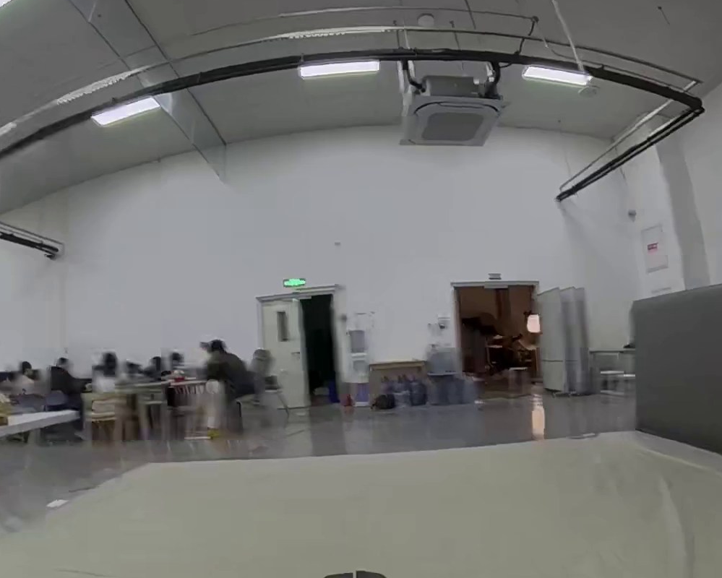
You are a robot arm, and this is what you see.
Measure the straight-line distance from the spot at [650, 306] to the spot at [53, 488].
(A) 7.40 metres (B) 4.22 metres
B

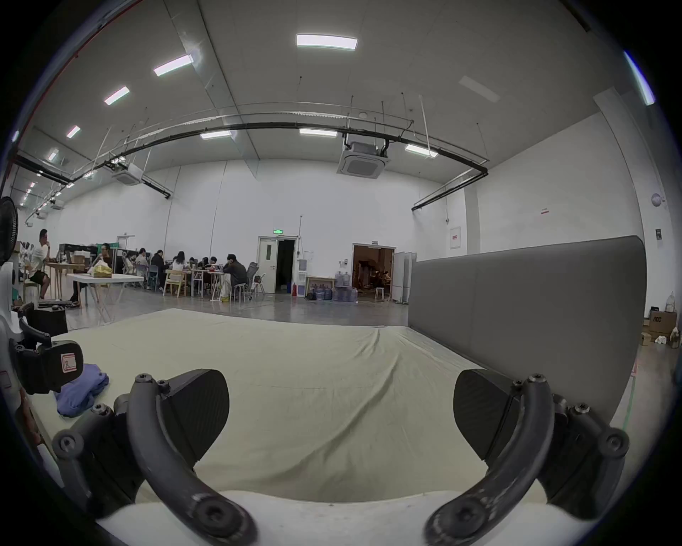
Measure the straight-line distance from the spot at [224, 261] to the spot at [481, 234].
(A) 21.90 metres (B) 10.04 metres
B

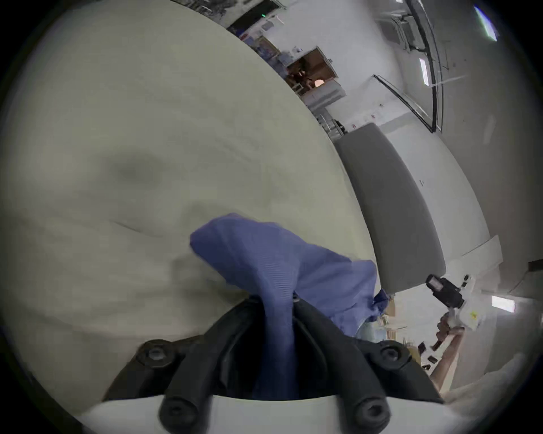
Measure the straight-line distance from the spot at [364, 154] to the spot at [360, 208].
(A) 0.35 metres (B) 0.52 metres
B

